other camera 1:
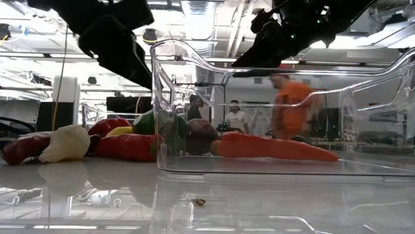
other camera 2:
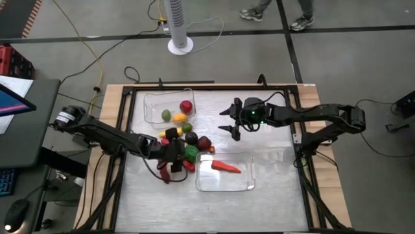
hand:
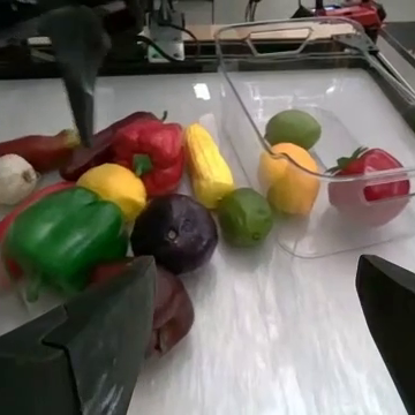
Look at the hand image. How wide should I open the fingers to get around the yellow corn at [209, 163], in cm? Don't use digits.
Four centimetres
